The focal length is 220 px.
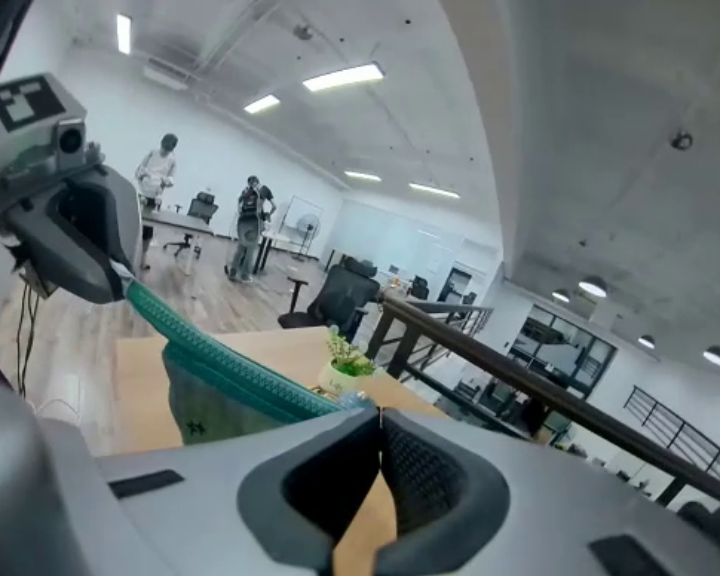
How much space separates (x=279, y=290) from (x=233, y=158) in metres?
3.236

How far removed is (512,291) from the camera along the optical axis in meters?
5.837

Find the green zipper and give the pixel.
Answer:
(236, 373)

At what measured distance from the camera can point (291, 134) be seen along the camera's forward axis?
15.450ft

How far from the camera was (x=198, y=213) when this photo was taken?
10.443ft

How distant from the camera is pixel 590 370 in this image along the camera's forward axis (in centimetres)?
417.7

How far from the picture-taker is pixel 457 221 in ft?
16.384

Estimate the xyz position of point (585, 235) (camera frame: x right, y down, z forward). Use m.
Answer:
(4.087, -1.037, 2.888)

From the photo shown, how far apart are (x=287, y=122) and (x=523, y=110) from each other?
530.3 centimetres

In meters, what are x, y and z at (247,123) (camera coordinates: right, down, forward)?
(-2.469, -3.485, 4.015)

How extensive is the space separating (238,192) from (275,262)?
1.817 meters

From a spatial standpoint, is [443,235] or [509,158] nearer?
[509,158]

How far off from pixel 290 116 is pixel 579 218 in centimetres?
605.4

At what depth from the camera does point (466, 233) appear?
4927mm

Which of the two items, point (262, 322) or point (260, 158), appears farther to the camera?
point (260, 158)

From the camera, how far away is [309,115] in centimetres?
402.5

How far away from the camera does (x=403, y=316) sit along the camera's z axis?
0.920 metres

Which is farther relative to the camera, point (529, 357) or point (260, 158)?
point (529, 357)
